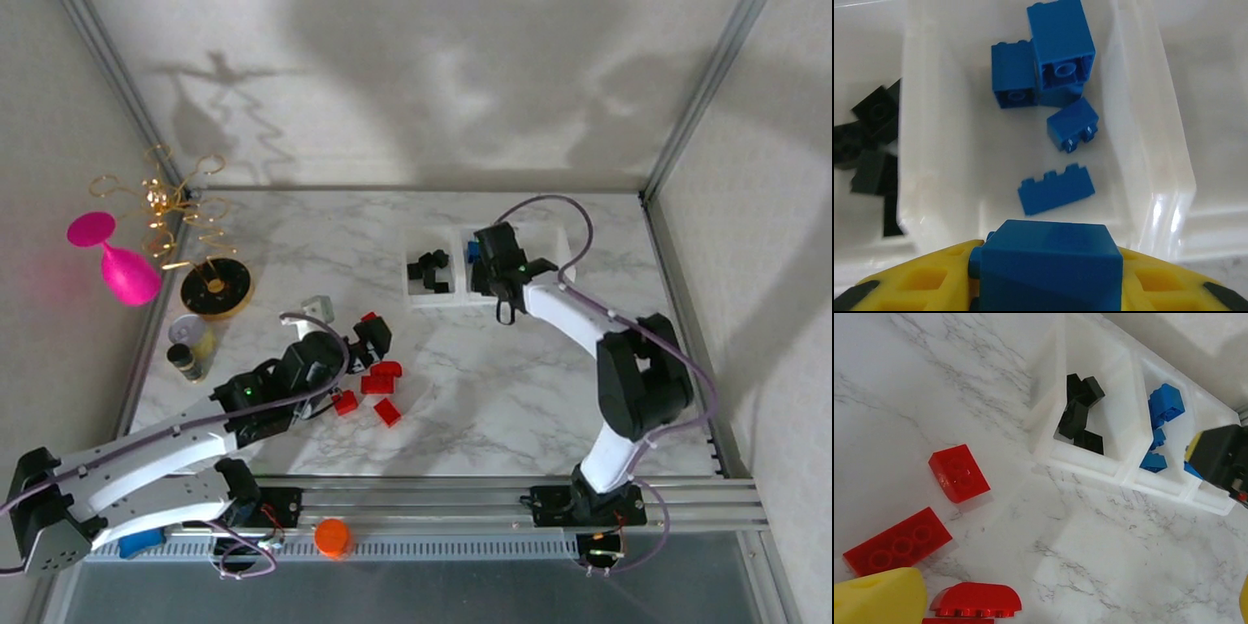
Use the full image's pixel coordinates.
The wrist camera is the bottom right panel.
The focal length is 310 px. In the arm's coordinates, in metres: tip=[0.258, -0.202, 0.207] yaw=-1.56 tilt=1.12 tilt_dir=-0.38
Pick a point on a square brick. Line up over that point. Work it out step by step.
Square brick: at (959, 473)
Spot straight below the gripper: (929, 618)
Gap right in the image ≈ -0.001 m
Gap up in the image ≈ 0.117 m
Image right, in the arm's axes = (cos(yaw), sin(yaw)) = (cos(-1.56), sin(-1.56)) = (0.011, -1.000)
Image up, in the arm's axes = (-sin(yaw), cos(yaw)) = (1.000, 0.011)
Move = gap right × image right + gap up × image up = -0.001 × (0.011, -1.000) + 0.117 × (1.000, 0.011) = (0.117, 0.002) m
Target = tip + move = (0.258, -0.202) + (0.117, 0.002) = (0.375, -0.200) m
Distance to move = √(0.117² + 0.002²) = 0.117 m
Lined up to begin with (within 0.02 m)? 0.117 ≥ 0.02, so no
